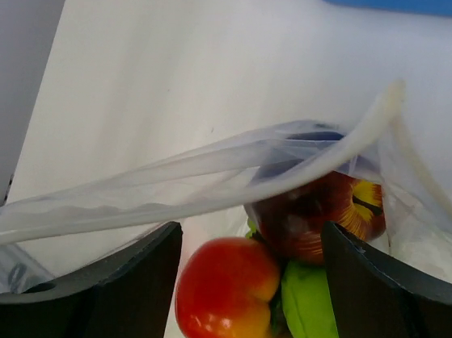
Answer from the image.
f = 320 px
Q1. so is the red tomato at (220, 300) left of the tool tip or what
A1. yes

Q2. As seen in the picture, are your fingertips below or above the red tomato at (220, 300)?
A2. above

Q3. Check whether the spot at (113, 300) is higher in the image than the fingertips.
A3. no

